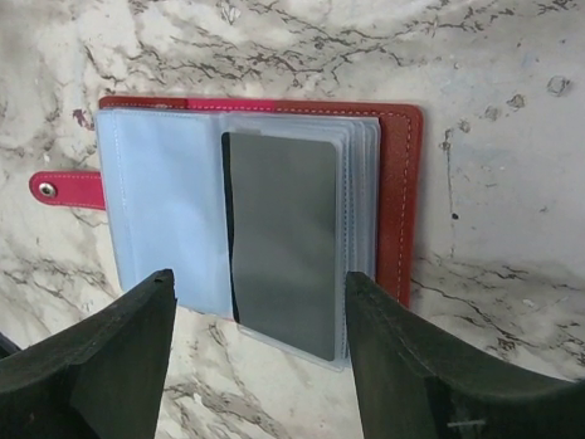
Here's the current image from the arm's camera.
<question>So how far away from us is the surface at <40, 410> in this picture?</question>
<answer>About 0.065 metres.</answer>
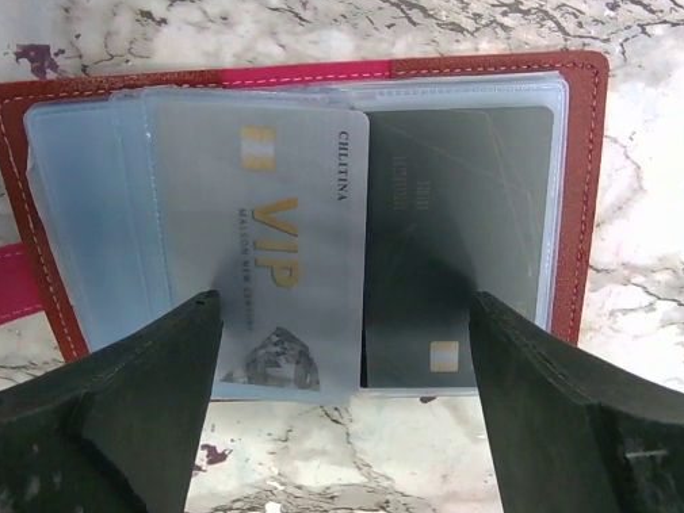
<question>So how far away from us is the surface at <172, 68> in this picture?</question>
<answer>About 0.138 metres.</answer>
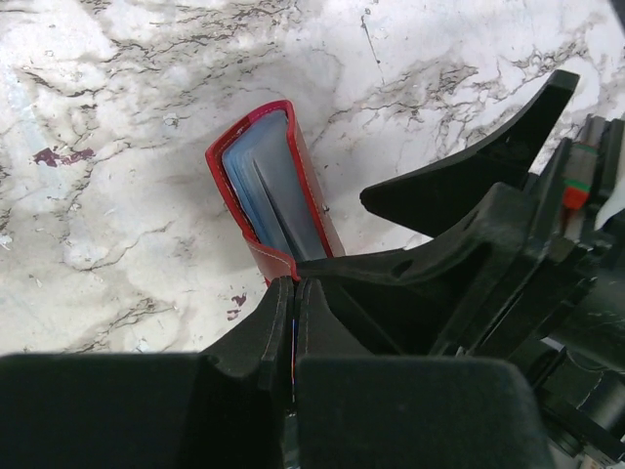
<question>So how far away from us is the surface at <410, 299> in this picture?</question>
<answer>About 0.142 metres.</answer>
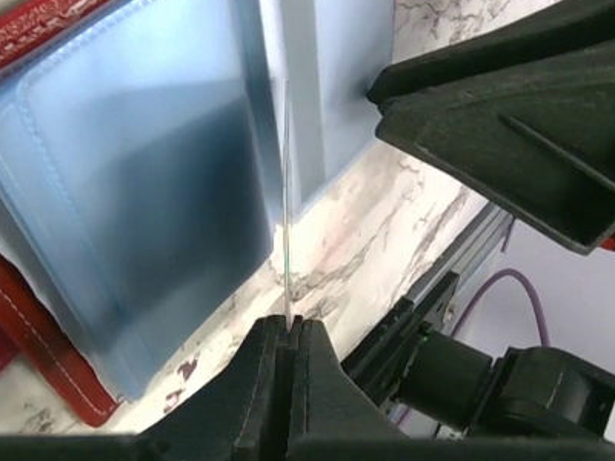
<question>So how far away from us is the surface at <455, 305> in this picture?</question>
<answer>About 0.546 metres.</answer>
